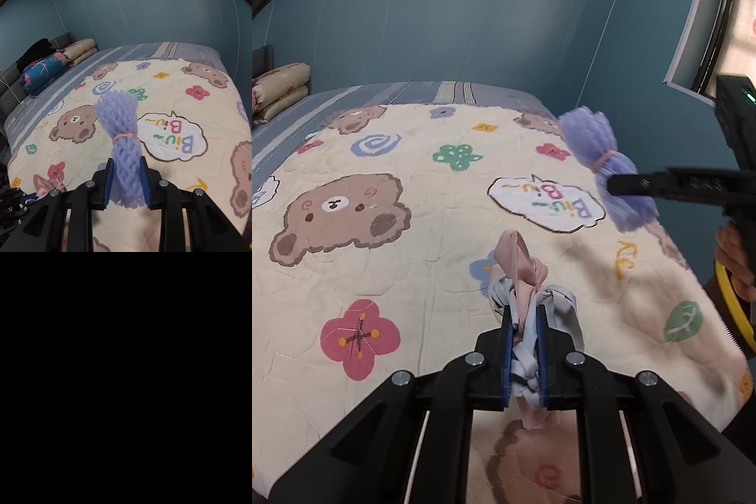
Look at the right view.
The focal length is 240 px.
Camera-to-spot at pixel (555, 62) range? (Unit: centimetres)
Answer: 122.4 cm
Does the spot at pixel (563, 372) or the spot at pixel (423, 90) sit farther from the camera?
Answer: The spot at pixel (423, 90)
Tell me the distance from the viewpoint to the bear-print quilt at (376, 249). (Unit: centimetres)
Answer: 26.1 cm
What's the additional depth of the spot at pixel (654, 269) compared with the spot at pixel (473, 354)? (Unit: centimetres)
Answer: 22.4 cm
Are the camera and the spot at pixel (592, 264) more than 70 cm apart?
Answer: No
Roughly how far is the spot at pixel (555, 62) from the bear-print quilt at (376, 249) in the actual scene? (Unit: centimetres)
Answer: 168.8 cm
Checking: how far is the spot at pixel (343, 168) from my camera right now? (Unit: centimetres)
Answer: 35.5 cm
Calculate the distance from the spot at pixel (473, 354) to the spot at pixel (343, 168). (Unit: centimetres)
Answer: 44.7 cm
